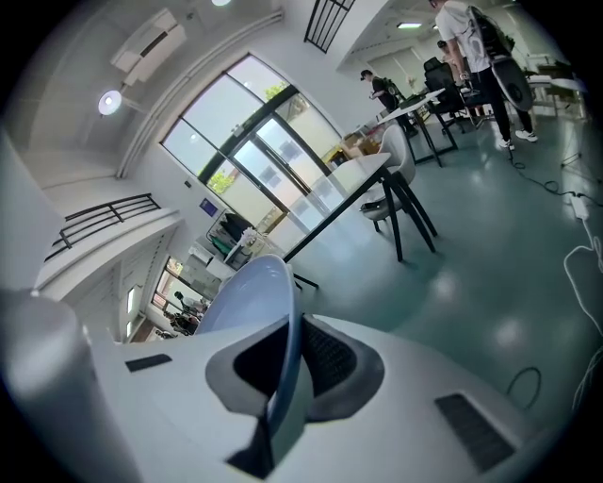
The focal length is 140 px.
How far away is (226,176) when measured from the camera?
3.222 m

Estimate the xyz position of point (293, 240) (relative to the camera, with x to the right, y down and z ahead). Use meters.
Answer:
(-0.039, -0.022, 0.728)

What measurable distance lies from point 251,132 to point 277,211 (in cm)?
216.4

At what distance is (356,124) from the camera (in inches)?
112.27

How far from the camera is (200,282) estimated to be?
3.423m

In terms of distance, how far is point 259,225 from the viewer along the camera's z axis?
3.839 m

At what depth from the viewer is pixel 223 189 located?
332.7 cm

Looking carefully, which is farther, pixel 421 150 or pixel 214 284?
pixel 214 284

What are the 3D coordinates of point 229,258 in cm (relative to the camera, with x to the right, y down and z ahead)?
(-143.0, 28.9, 266.3)

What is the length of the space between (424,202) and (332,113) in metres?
3.292

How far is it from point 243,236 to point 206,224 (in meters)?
2.970

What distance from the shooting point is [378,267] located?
3.489 feet

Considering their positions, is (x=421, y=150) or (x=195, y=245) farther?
(x=195, y=245)

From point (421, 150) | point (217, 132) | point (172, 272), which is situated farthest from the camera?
point (172, 272)

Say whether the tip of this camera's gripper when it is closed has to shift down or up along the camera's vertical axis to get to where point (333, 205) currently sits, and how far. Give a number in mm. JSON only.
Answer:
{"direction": "up", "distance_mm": 238}

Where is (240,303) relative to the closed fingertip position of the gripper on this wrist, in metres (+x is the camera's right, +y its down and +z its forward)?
(-0.072, 0.024, 0.065)

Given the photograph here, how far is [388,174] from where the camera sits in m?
0.589

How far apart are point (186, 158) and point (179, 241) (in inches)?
88.55

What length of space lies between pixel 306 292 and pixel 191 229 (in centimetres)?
353.1

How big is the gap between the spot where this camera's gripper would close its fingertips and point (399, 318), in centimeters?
93.8

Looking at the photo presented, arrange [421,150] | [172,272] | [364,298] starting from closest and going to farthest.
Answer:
[364,298], [421,150], [172,272]

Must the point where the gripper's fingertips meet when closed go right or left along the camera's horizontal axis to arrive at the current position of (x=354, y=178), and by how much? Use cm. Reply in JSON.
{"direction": "right", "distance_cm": 28.5}

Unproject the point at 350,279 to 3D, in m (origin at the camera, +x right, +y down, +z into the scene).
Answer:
(0.431, 0.310, 1.199)

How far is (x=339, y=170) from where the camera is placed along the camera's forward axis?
1025mm

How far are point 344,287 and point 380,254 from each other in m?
0.421

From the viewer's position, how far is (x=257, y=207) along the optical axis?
3647 millimetres

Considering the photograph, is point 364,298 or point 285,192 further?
point 285,192
